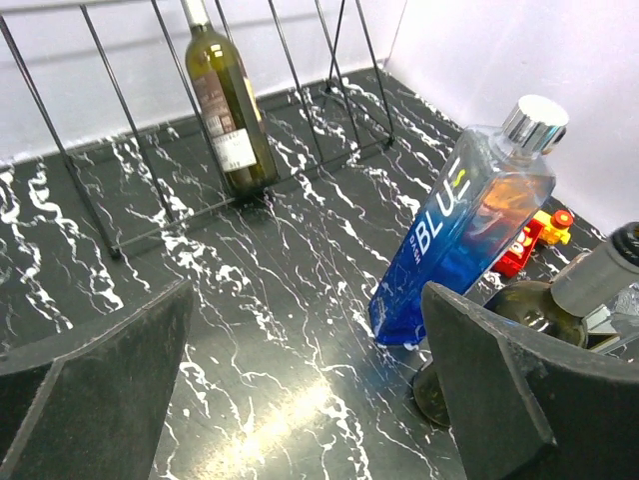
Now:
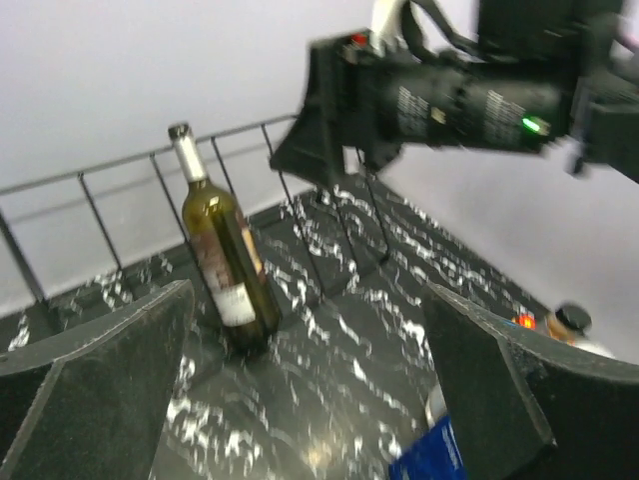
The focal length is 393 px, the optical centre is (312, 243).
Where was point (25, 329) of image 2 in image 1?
[43, 172]
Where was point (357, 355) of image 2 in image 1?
[350, 218]
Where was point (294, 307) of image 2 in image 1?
[292, 173]
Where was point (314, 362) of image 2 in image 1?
[307, 219]
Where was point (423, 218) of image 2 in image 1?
[433, 111]
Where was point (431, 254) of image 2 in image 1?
[437, 141]
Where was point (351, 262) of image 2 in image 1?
[354, 142]
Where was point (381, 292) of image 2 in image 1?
[381, 170]
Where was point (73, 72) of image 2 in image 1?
out of view
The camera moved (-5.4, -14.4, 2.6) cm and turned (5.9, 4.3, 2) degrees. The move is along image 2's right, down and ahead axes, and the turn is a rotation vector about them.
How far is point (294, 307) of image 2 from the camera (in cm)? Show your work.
Same point in image 1: (292, 173)
Lens distortion: small
With the camera's turn undone = (292, 173) rotated by (-5.9, -4.3, -2) degrees = (261, 215)
Parallax in y = 215 - 307 = -92 px
Pixels from centre = 215 - 243 = -28 px
Depth = (focal length · move down - pixels from centre · move ahead) / parallax = (393 · (-14.4) - (-28) · 2.6) / (-92) = (-5659.2 - (-72.8)) / (-92) = -5586.4 / (-92) = 60.7 cm
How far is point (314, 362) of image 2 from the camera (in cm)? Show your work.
Same point in image 1: (307, 219)
Lens distortion: small
With the camera's turn undone = (307, 219) rotated by (-5.9, -4.3, -2) degrees = (277, 260)
Parallax in y = 260 - 362 = -102 px
Pixels from centre = 260 - 243 = 17 px
Depth = (focal length · move down - pixels from centre · move ahead) / parallax = (393 · (-14.4) - 17 · 2.6) / (-102) = (-5659.2 - 44.2) / (-102) = -5703.4 / (-102) = 55.9 cm
